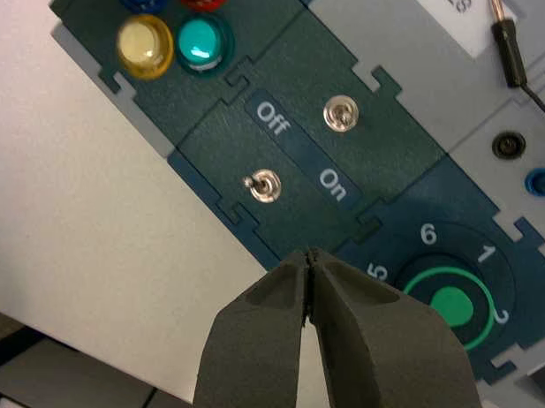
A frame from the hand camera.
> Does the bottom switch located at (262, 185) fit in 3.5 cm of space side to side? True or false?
true
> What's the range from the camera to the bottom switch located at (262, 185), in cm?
about 20.1 cm
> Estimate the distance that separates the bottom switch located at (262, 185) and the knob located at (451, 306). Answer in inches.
about 4.3 in
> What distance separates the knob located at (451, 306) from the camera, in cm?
about 17.0 cm
